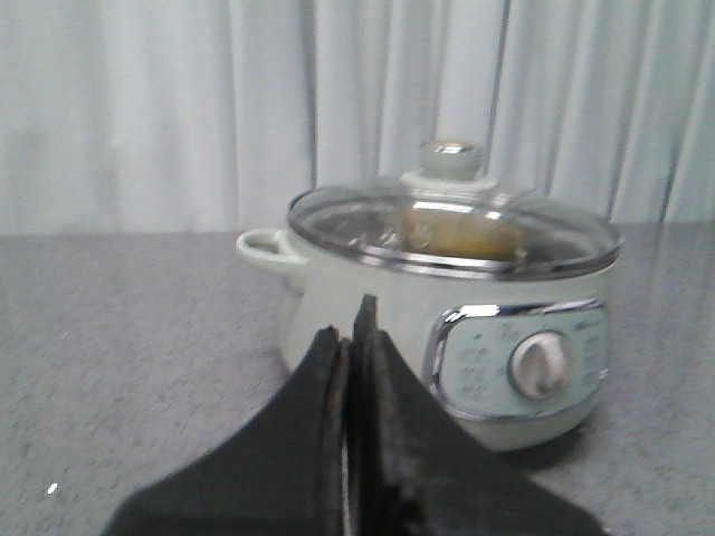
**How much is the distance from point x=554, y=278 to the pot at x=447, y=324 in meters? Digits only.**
0.068

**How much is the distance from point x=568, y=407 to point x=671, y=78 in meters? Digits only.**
0.826

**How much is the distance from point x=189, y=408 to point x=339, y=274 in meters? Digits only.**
0.162

